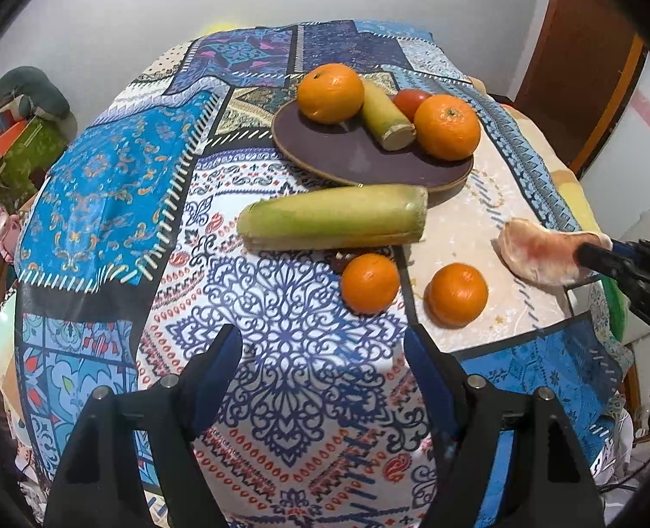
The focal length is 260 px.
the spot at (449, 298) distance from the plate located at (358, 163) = 136 mm.
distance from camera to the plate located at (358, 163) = 210 mm.
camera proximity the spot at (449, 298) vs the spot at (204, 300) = The spot at (449, 298).
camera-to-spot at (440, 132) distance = 184 mm.
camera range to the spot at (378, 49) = 365 mm.
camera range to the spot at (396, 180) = 198 mm.
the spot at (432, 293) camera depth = 143 mm.
